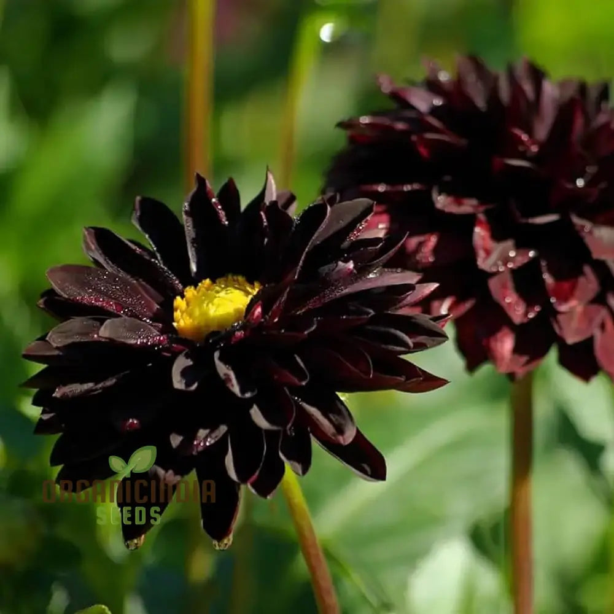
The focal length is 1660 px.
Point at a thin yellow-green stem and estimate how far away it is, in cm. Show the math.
Pixel: (296, 92)
Edges: (281, 185), (310, 15)
Apparent size = √((310 − 281)² + (185 − 15)²) = 172 px
True size ≈ 5.8 cm
Depth = focal length × true size / apparent size = 1660 × 5.8 / 172 = 56.0 cm
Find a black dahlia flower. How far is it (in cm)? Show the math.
Pixel: (226, 346)
Edges: (33, 401), (432, 288)
Apparent size = √((432 − 33)² + (401 − 288)²) = 415 px
True size ≈ 9.1 cm
Depth = focal length × true size / apparent size = 1660 × 9.1 / 415 = 36.4 cm
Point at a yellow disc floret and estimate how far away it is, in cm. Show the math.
Pixel: (212, 306)
Edges: (175, 325), (258, 282)
Apparent size = √((258 − 175)² + (325 − 282)²) = 93 px
True size ≈ 2.1 cm
Depth = focal length × true size / apparent size = 1660 × 2.1 / 93 = 37.5 cm
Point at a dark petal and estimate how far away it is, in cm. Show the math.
Pixel: (360, 286)
Edges: (297, 309), (419, 275)
Apparent size = √((419 − 297)² + (309 − 275)²) = 127 px
True size ≈ 2.8 cm
Depth = focal length × true size / apparent size = 1660 × 2.8 / 127 = 36.6 cm
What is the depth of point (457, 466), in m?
0.569
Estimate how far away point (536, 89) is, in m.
0.454
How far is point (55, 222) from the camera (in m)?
0.658
